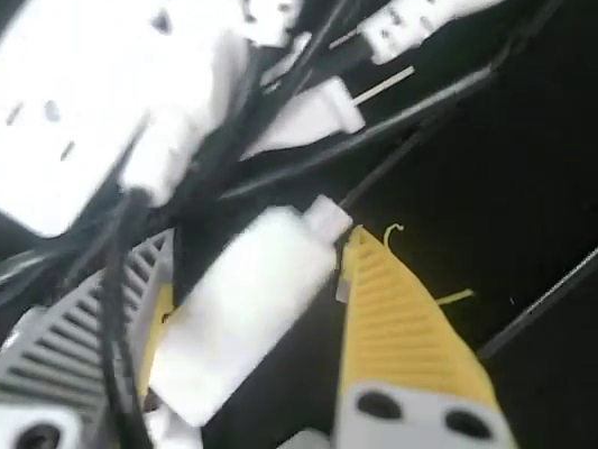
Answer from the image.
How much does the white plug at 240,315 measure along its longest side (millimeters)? 56 mm, roughly.
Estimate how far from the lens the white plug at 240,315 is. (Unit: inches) Looks like 4.1 in.
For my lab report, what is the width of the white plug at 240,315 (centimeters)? Around 2.1 cm, I'd say.
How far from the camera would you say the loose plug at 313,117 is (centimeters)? Estimated at 10.2 cm.
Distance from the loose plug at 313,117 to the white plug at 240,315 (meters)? Close to 0.043 m.
